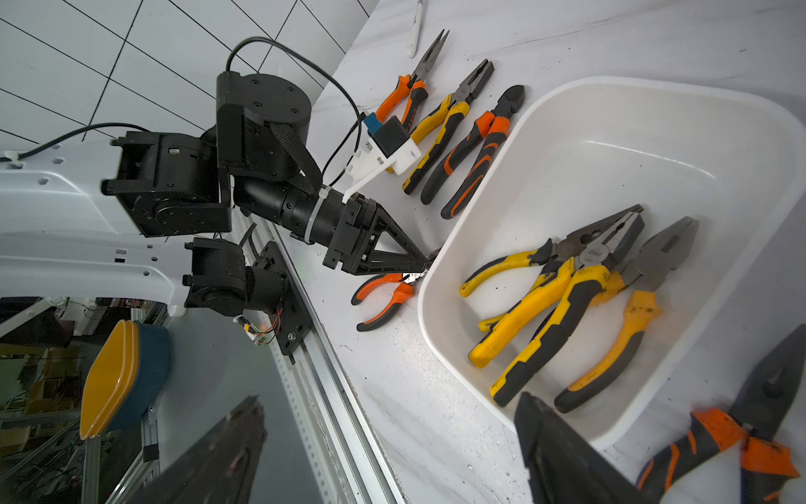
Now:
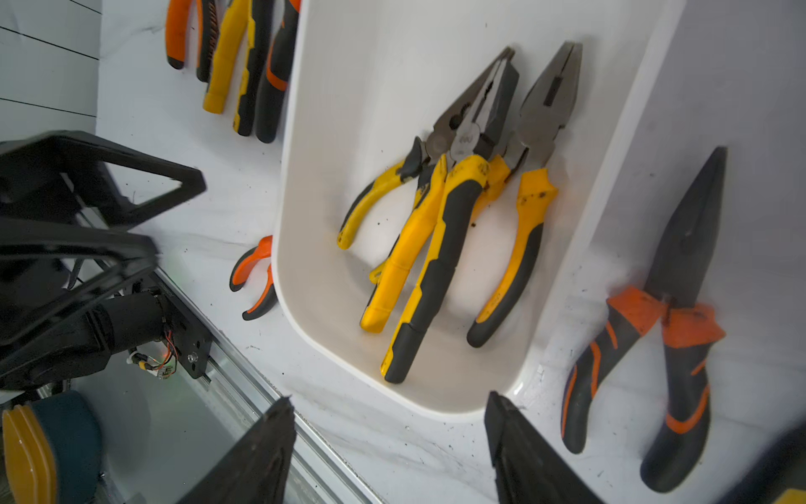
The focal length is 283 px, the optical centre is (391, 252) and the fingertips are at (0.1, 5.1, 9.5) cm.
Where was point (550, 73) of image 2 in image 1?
[670, 232]
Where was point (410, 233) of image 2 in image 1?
[532, 301]
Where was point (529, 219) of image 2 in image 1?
[633, 325]
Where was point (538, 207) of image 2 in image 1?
[643, 318]
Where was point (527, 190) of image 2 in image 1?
[636, 303]
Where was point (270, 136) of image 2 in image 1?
[428, 200]
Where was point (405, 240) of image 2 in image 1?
[526, 305]
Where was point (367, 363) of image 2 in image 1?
[476, 383]
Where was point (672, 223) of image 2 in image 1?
[758, 369]
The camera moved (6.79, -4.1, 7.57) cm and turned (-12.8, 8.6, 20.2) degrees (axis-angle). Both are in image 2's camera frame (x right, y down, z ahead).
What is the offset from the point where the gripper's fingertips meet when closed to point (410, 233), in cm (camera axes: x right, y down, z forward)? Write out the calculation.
Same point in image 1: (532, 301)
Lens distortion: small
Without the rotation = (532, 301) rotated by (12.8, -8.6, -20.2) degrees = (480, 196)
Parallax in x = 480 − 410 = 70 px
Pixels from centre = 480 − 391 = 89 px
Depth = (focal length × move right − pixels from centre × move ahead) ÷ parallax = (283 × 6.79 − 89 × 7.57) ÷ 70 = (1921.57 − 673.73) ÷ 70 = 1247.84 ÷ 70 = 17.8 cm
Right of the camera = (x − centre x) × depth ÷ focal length = (410 − 391) × 17.8 ÷ 283 = 1.2 cm
Down from the camera = (y − centre y) × depth ÷ focal length = (233 − 252) × 17.8 ÷ 283 = -1.2 cm
From the fingertips = (right, down, depth) − fingertips = (1.2, -1.2, 17.8) − (0.1, 5.1, 9.5) = (1.1, -6.3, 8.3) cm
Between the fingers? no
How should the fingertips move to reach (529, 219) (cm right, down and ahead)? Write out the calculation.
Same point in image 1: (633, 325)
Lens distortion: small
Without the rotation = (633, 325) rotated by (12.8, -8.6, -20.2) degrees = (566, 186)
Parallax in x = 566 − 529 = 37 px
Pixels from centre = 566 − 391 = 175 px
Depth = (focal length × move right − pixels from centre × move ahead) ÷ parallax = (283 × 6.79 − 175 × 7.57) ÷ 37 = (1921.57 − 1324.75) ÷ 37 = 596.82 ÷ 37 = 16.1 cm
Right of the camera = (x − centre x) × depth ÷ focal length = (529 − 391) × 16.1 ÷ 283 = 7.9 cm
Down from the camera = (y − centre y) × depth ÷ focal length = (219 − 252) × 16.1 ÷ 283 = -1.9 cm
From the fingertips = (right, down, depth) − fingertips = (7.9, -1.9, 16.1) − (0.1, 5.1, 9.5) = (7.8, -7.0, 6.6) cm
Between the fingers? no
